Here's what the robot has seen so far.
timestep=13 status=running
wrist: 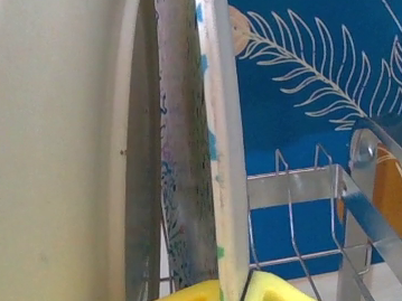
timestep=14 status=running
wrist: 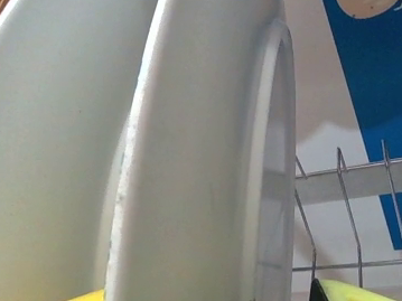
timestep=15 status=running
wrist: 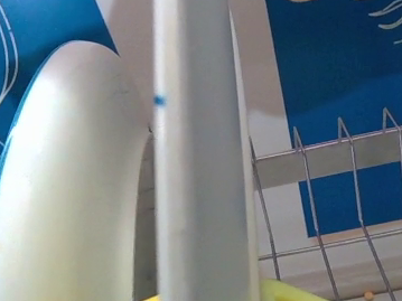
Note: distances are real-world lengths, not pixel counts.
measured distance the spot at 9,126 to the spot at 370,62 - 12.7 in.
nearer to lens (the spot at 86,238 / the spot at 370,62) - The spot at 86,238.
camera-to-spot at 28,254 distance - 3.4 in.
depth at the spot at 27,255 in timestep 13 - 2.5 in.
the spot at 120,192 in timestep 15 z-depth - 4.8 in.
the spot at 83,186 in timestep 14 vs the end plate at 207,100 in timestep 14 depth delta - 1.1 in.
